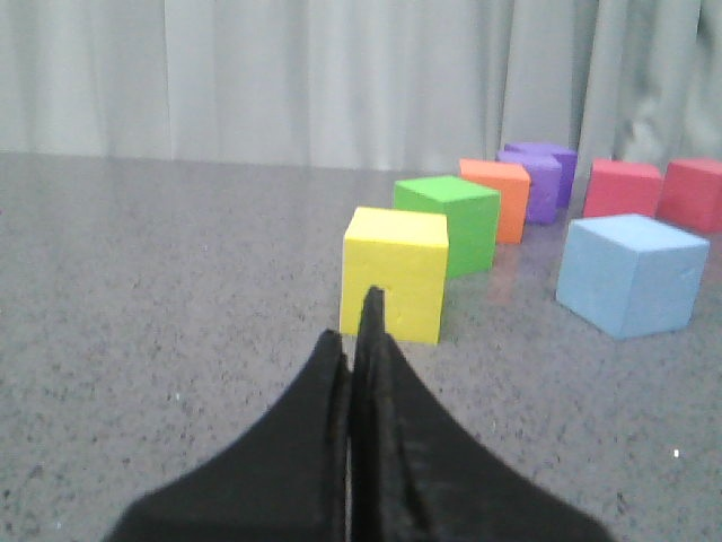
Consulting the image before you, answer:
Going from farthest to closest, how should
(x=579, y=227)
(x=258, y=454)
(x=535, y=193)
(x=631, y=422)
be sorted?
1. (x=535, y=193)
2. (x=579, y=227)
3. (x=631, y=422)
4. (x=258, y=454)

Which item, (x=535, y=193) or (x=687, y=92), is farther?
(x=687, y=92)

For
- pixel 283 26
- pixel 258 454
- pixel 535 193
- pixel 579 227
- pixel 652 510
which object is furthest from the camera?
pixel 283 26

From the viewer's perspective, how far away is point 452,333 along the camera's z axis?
34.6 centimetres

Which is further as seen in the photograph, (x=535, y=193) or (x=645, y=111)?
(x=645, y=111)

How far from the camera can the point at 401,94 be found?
2.419ft

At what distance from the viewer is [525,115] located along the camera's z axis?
74.1 cm

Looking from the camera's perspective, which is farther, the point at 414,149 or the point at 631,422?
the point at 414,149

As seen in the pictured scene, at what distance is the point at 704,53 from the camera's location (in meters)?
0.74

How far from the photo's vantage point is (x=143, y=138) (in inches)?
29.46

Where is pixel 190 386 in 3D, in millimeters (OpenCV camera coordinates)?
(-87, 71, 280)

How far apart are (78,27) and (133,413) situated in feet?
2.02

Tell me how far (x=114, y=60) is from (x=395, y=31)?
359 millimetres

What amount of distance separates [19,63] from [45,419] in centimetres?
63.2

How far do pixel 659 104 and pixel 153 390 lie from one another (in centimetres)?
74.2

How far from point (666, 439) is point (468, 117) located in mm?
555

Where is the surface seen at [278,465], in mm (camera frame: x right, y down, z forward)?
(-10, 26, 67)

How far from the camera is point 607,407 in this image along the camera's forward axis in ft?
0.93

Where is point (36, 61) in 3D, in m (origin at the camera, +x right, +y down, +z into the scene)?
(-0.417, -0.236, 0.715)

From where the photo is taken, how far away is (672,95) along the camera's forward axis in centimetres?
74.6

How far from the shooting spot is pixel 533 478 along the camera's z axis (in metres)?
0.23

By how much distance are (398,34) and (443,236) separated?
46.6 cm

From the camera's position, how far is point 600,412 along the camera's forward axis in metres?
0.28
